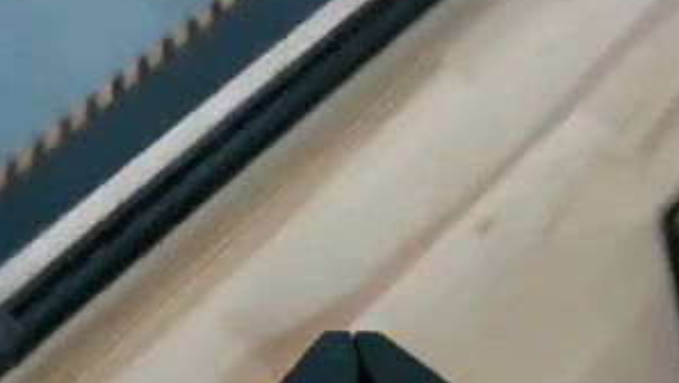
far object the spot at (283, 14) vs the spot at (595, 356) - the spot at (283, 14)
range to the spot at (206, 238) - 362mm
the spot at (461, 274) depth estimate - 353mm
the spot at (197, 295) distance from lens - 348mm
the spot at (279, 204)/the spot at (169, 44) closer to camera - the spot at (279, 204)
the spot at (283, 14) / the spot at (197, 295) distance - 1211mm
